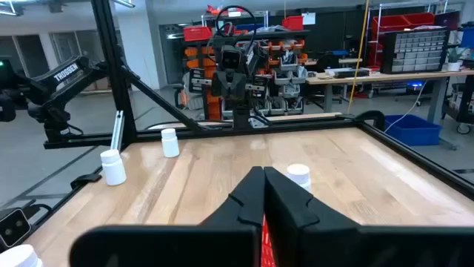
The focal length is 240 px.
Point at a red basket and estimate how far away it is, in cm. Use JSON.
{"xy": [292, 23], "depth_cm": 231.7}
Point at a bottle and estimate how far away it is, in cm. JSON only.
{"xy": [112, 163], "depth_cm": 50.6}
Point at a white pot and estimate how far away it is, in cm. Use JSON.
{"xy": [453, 65], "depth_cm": 233.4}
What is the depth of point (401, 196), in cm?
41.2
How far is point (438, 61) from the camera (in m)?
2.33
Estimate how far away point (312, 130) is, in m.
0.77
